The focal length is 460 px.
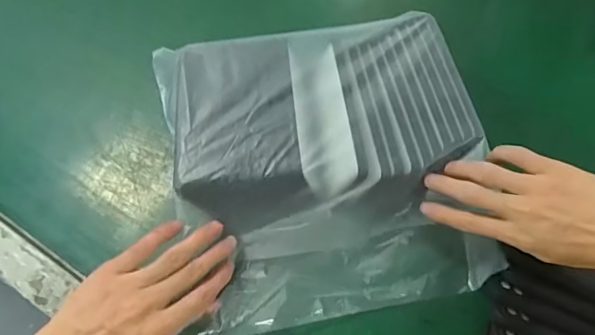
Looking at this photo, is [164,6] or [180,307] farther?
[164,6]

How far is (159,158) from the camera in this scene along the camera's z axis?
1.749 feet

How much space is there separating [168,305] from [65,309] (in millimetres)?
87

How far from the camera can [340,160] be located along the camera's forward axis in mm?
445

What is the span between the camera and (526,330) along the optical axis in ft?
1.307

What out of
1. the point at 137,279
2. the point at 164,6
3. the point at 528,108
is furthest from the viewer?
the point at 164,6

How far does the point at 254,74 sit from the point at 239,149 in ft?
0.282

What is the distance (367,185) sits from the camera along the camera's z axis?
1.458 ft

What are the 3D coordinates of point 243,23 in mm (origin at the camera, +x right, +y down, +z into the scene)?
(-91, -251, 819)

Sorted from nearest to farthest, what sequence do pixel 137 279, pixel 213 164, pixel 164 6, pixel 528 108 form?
pixel 137 279 < pixel 213 164 < pixel 528 108 < pixel 164 6

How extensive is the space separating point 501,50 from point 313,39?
28.6 cm

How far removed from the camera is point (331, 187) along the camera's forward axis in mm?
449

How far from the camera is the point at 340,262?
1.506ft

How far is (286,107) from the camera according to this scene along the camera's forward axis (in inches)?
18.31

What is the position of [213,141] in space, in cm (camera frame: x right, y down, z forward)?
(-8.0, -2.4, 45.1)

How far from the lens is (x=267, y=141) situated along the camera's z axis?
448 millimetres

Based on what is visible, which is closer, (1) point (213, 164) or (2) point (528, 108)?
(1) point (213, 164)

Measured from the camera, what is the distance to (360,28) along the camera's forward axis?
50.8 centimetres

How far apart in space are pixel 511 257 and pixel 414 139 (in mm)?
145

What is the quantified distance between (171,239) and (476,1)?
545 mm

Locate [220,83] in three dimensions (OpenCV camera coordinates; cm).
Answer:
(-7.7, -8.4, 47.5)

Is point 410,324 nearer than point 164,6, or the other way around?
point 410,324

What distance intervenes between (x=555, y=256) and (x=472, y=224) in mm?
72
